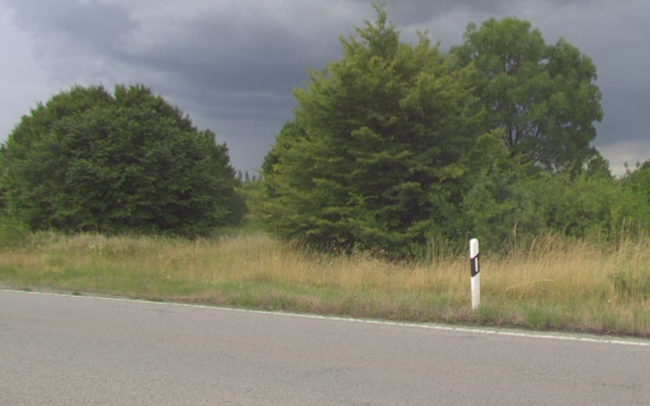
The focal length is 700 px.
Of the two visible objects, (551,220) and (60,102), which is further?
(60,102)

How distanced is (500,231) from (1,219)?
2566 centimetres

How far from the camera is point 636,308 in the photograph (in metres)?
9.57

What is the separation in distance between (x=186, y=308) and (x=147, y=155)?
21.5m

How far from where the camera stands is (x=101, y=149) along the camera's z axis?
3201 centimetres

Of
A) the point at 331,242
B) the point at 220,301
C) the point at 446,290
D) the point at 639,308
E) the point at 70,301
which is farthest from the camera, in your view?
the point at 331,242

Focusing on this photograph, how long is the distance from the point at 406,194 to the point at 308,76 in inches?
155

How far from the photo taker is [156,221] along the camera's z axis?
33125 millimetres

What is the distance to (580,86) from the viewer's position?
2289 centimetres

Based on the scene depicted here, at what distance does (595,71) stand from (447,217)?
10.4 metres

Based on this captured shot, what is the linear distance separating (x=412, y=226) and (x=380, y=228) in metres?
1.05

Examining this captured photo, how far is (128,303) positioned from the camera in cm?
1240

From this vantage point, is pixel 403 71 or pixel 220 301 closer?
pixel 220 301

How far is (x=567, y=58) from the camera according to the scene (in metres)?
23.5

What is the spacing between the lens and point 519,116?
2241 centimetres

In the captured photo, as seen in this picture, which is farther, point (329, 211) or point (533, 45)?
point (533, 45)

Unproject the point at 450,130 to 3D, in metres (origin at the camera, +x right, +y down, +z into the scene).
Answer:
(3.42, -1.93, 18.84)

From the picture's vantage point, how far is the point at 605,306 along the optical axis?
32.3ft

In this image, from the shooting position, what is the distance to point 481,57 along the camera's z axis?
79.1 feet

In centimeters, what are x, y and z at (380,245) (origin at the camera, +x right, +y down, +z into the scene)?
(141, 103, 1764)

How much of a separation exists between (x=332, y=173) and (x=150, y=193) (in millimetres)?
14621

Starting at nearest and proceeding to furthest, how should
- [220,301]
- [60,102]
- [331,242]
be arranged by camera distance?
[220,301]
[331,242]
[60,102]

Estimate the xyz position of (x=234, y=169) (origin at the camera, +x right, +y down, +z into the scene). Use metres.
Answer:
(-8.19, -3.09, 68.48)
